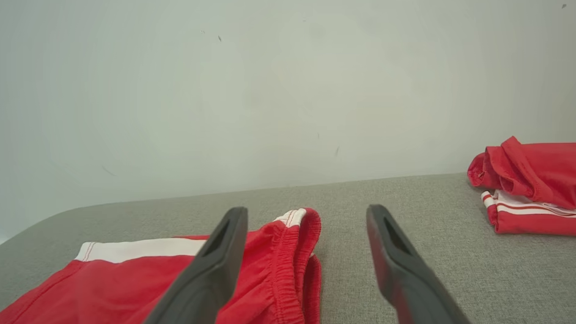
Query: What's the distance from my viewpoint to the garment seen at (128, 293)?
Result: Maybe 9.6 inches.
Query: How far away from the viewer does point (493, 279) sit?
Result: 8.4 inches or so.
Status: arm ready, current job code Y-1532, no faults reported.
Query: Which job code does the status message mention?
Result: Y-1532
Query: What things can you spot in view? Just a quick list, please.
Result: Two red and white cloth items, gripper fingers, grey surface, pale wall
Query: need distance point (3, 97) to the garment seen at (128, 293)
Result: Approximately 30.6 inches.
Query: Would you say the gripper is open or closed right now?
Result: It's open
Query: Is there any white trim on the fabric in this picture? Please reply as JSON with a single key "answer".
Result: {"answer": "yes"}
Query: Report the point-to-point distance between point (493, 279) and point (38, 252).
Result: 21.4 inches
